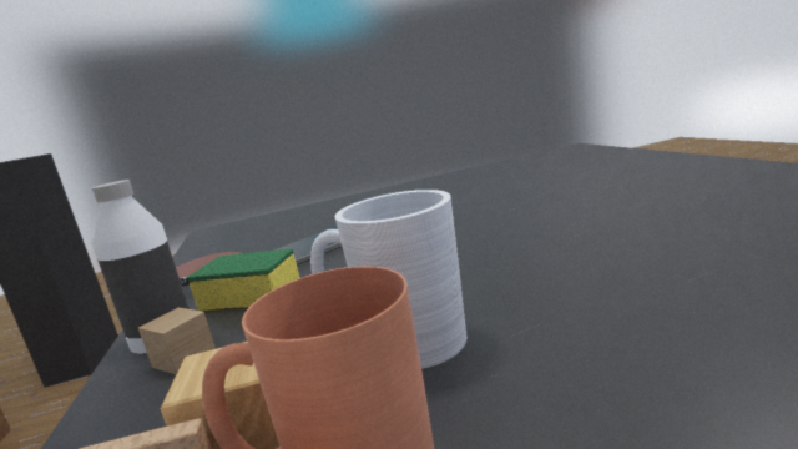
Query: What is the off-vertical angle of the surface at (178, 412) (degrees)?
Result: 0°
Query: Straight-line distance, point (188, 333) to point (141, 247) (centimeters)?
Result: 9 cm
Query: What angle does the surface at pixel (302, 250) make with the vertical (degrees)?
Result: 88°
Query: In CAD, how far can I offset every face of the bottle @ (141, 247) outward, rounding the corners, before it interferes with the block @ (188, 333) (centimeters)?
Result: 2 cm
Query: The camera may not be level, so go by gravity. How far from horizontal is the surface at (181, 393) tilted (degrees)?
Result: 1°
